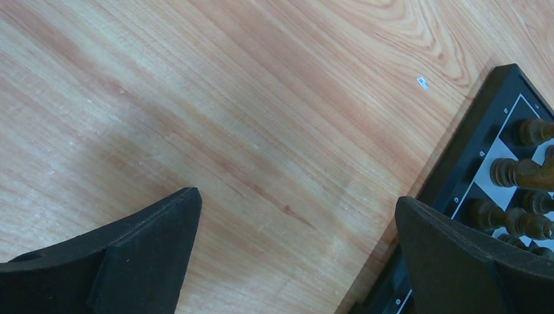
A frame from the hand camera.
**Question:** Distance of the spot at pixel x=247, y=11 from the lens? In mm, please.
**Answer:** 161 millimetres

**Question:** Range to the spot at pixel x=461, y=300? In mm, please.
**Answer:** 85 millimetres

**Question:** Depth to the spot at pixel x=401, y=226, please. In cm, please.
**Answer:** 13.5 centimetres

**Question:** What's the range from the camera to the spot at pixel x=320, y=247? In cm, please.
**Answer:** 17.6 centimetres

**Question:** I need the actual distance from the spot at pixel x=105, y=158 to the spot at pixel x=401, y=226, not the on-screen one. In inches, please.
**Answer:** 4.9 inches

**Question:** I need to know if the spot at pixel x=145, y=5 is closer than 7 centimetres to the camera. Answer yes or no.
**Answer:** no

